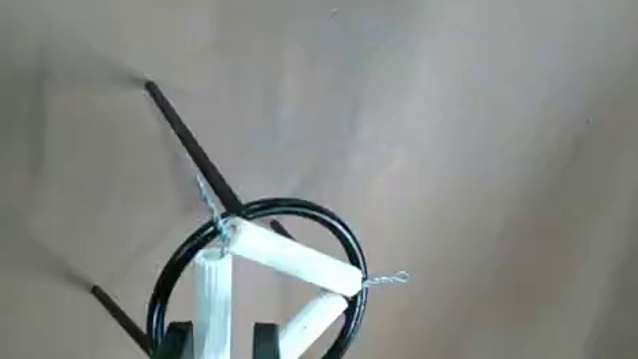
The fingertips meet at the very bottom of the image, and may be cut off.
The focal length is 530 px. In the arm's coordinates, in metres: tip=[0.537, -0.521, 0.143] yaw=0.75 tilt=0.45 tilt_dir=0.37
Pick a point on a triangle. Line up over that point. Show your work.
Triangle: pixel (266, 303)
Spot straight below the gripper: (226, 352)
Gap right in the image ≈ 0.080 m
Gap up in the image ≈ -0.079 m (measured in the arm's xy plane; from this camera angle, the point appears above the landing spot)
Image right, in the arm's axes = (cos(yaw), sin(yaw)) = (cos(0.75), sin(0.75)) = (0.732, 0.682)
Image up, in the arm's axes = (-sin(yaw), cos(yaw)) = (-0.682, 0.732)
Move = gap right · image right + gap up · image up = 0.080 · (0.732, 0.682) + (-0.079) · (-0.682, 0.732) = (0.112, -0.003) m
Goal = tip + move = (0.537, -0.521) + (0.112, -0.003) = (0.649, -0.524) m
Distance to move = √(0.112² + (-0.003)²) = 0.112 m
Lined up to begin with (within 0.02 m)? 0.112 ≥ 0.02, so no
